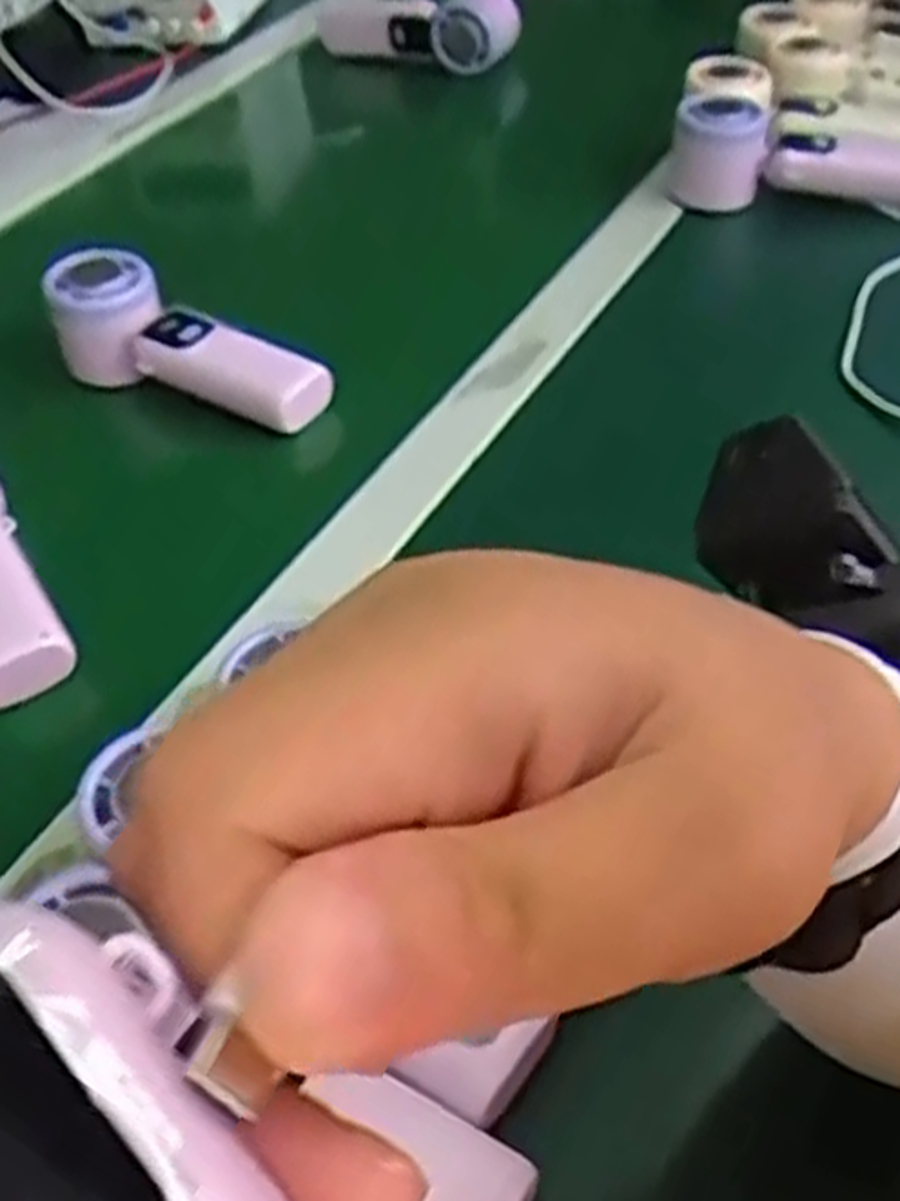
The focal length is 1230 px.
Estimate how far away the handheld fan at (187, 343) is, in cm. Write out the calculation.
Edges: (41, 278), (302, 431)
Actual span ≈ 16.0 cm
Apparent span = sqrt((302 - 41)^2 + (431 - 278)^2) = 303 px
Distance = focal length * actual span / apparent span = 1230 * 16.0 / 303 = 65.0 cm
